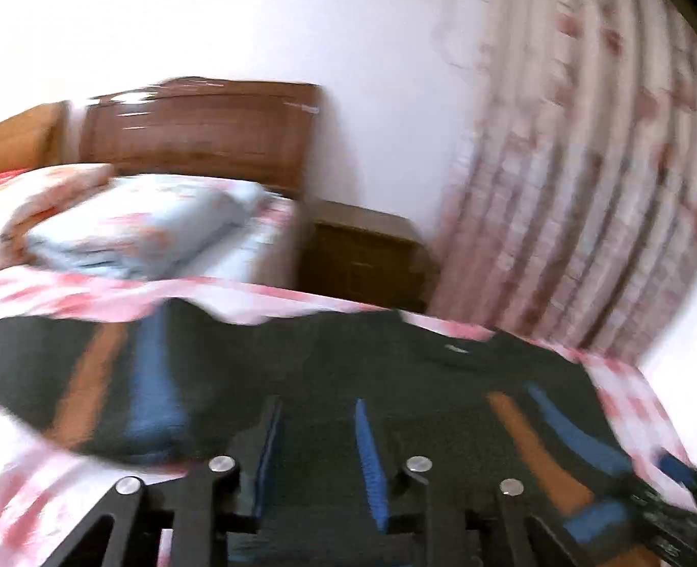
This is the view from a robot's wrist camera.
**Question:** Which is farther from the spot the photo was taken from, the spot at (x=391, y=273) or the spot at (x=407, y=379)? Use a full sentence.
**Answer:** Measured from the camera, the farther of the spot at (x=391, y=273) and the spot at (x=407, y=379) is the spot at (x=391, y=273).

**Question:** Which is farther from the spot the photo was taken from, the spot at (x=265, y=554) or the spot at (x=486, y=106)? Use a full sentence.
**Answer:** Measured from the camera, the farther of the spot at (x=265, y=554) and the spot at (x=486, y=106) is the spot at (x=486, y=106).

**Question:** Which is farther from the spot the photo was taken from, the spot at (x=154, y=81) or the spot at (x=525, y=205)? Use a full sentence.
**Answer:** Measured from the camera, the farther of the spot at (x=154, y=81) and the spot at (x=525, y=205) is the spot at (x=154, y=81).

